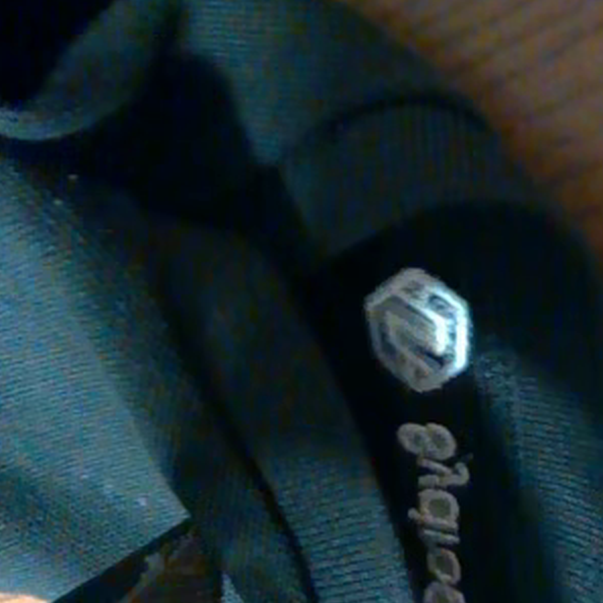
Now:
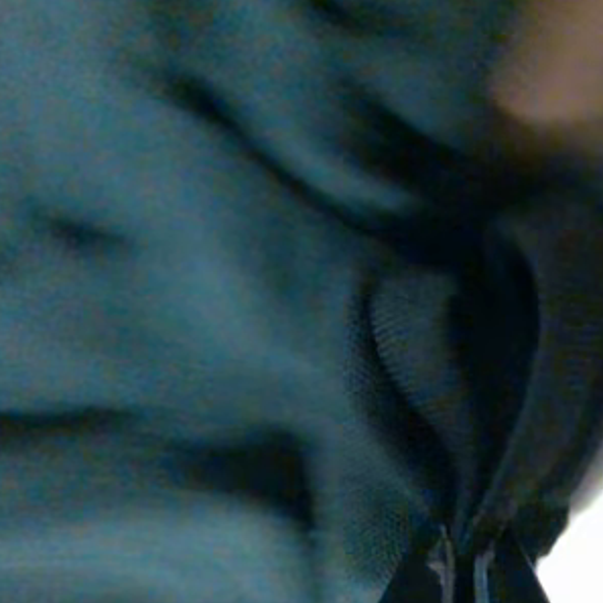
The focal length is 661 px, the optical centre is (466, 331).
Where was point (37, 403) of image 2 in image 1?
out of view
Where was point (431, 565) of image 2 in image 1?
on the gripper
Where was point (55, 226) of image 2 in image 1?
out of view
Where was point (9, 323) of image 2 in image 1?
out of view
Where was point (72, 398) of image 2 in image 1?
out of view
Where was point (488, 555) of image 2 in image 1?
on the gripper
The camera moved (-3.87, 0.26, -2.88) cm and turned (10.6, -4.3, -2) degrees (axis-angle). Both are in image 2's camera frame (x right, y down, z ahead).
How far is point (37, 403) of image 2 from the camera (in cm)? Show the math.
Same point in image 1: out of view, so can't triangulate
Depth ~ 19.1 cm
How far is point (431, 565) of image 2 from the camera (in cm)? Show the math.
Same point in image 1: it moves with the camera, so can't triangulate
Depth ~ 7.7 cm
